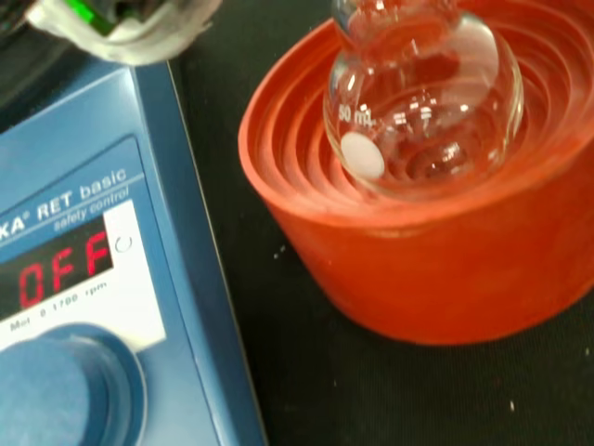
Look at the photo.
Q: What's the distance to the blue stirrer plate at (83, 278) from the camera position? Answer in a sentence.
A: From the look of it, the blue stirrer plate at (83, 278) is 0.141 metres from the camera.
Q: The spot at (118, 113) or the spot at (485, 106): which one is farther away from the camera? Answer in a sentence.
A: Between the spot at (118, 113) and the spot at (485, 106), the one lying at greater depth is the spot at (118, 113).
Q: the depth at the spot at (237, 49)? Answer in a sentence.
A: Seen from the camera, the spot at (237, 49) lies at a depth of 0.287 metres.
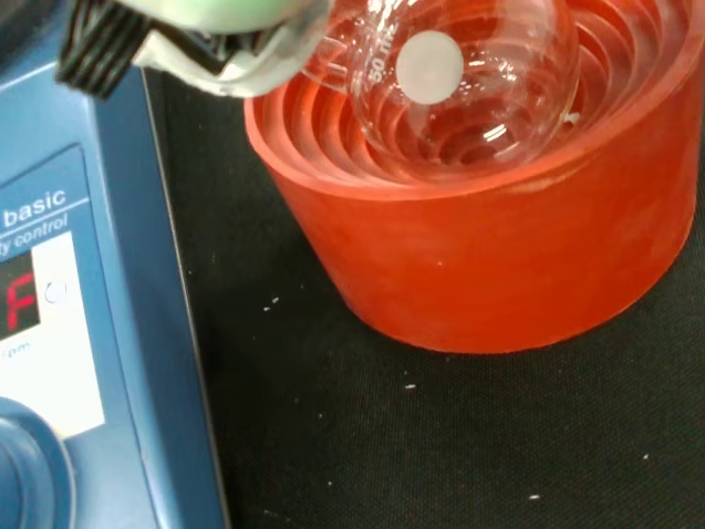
Q: What's the distance to the spot at (82, 501) from the camera position? Answer in a sentence.
A: From the look of it, the spot at (82, 501) is 0.112 metres from the camera.
Q: The spot at (569, 19) or the spot at (138, 494): which one is farther away from the camera? Answer in a sentence.
A: Between the spot at (569, 19) and the spot at (138, 494), the one lying at greater depth is the spot at (569, 19).
Q: the depth at the spot at (317, 424)? Answer in a sentence.
A: Seen from the camera, the spot at (317, 424) lies at a depth of 0.148 metres.
